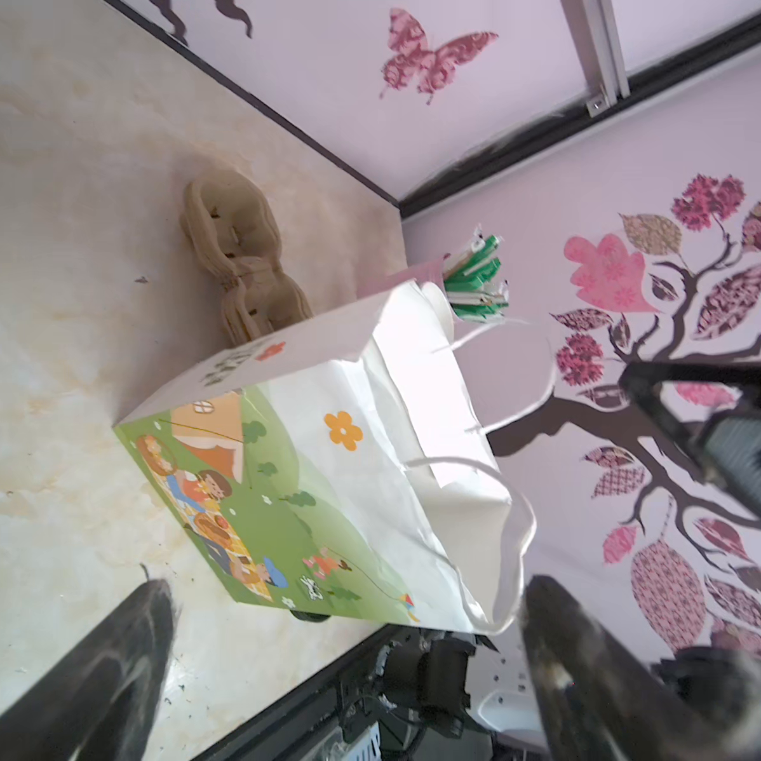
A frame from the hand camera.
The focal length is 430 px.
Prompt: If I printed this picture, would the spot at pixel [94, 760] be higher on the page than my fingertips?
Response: No.

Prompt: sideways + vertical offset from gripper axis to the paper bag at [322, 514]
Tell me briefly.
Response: Move 0.5 inches left and 5.1 inches down.

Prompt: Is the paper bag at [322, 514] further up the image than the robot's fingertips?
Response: Yes.

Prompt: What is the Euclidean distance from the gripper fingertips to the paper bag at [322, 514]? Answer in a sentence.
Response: Distance from the claw tips to the paper bag is estimated at 7.9 inches.

